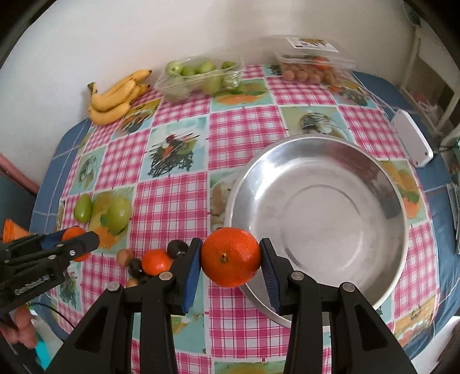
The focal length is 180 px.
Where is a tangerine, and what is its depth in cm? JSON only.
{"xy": [230, 252], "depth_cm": 10.0}
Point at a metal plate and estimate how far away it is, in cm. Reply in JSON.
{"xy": [329, 209], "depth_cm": 19.9}
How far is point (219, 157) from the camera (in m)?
0.26
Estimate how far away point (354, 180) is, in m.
0.20
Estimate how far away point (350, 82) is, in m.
0.29
